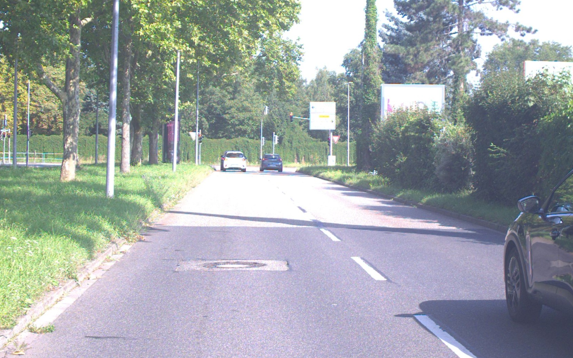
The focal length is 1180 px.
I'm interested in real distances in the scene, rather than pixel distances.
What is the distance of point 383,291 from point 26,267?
393 cm

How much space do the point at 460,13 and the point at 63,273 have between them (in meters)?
61.6

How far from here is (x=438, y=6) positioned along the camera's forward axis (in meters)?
73.9

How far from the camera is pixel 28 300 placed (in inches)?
403

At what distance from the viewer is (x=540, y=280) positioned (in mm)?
9769

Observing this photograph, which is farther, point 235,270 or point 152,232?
point 152,232

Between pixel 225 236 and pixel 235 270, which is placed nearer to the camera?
pixel 235 270

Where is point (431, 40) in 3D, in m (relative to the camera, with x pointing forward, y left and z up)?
(73.48, -9.03, 8.61)

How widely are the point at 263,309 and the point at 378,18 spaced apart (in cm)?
6177

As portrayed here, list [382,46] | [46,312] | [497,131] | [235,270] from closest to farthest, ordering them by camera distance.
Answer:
1. [46,312]
2. [235,270]
3. [497,131]
4. [382,46]

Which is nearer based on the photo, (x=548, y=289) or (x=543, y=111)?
(x=548, y=289)

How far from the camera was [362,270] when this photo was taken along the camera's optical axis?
603 inches

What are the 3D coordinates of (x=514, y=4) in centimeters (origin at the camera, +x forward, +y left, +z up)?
(7238, -1402, 1063)

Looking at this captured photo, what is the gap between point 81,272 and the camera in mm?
12961

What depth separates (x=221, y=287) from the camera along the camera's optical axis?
43.4ft

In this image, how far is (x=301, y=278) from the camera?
14.2 m

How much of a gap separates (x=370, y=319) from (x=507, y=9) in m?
64.4

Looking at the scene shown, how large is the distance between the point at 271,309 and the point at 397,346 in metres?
2.29

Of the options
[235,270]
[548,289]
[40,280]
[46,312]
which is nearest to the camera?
[548,289]

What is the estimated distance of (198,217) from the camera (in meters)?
26.4

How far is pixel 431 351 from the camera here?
9193 millimetres

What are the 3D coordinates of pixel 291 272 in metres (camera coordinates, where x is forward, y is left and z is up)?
(15.01, -0.06, -1.18)

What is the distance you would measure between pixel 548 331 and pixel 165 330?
323cm
